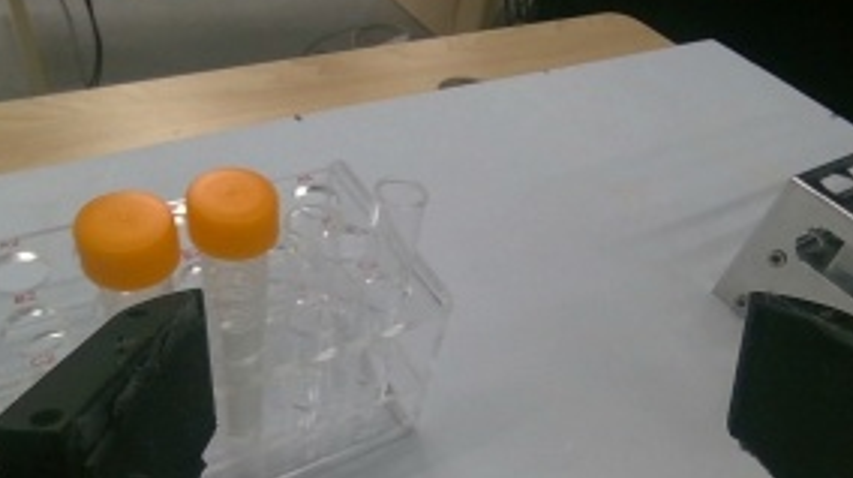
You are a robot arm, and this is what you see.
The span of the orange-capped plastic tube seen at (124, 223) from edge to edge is 0.02 meters.
